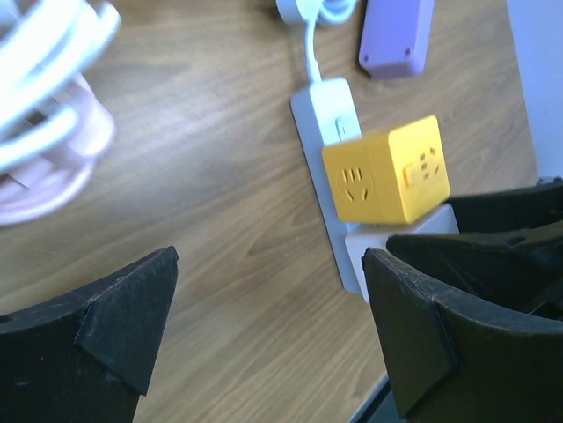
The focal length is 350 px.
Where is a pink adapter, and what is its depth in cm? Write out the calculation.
Position in the image: (40, 185)
Edge pixels: (15, 224), (97, 101)
Span in the image = √((97 - 15)² + (224 - 101)²) = 148 px
Actual span ≈ 6.7 cm
Depth = focal length × actual span / span in the image = 350 × 6.7 / 148 = 15.8 cm
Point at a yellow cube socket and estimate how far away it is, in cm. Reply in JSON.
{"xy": [388, 176], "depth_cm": 21.4}
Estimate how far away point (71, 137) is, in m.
0.145
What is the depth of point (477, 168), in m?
0.460
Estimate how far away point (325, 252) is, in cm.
28.8
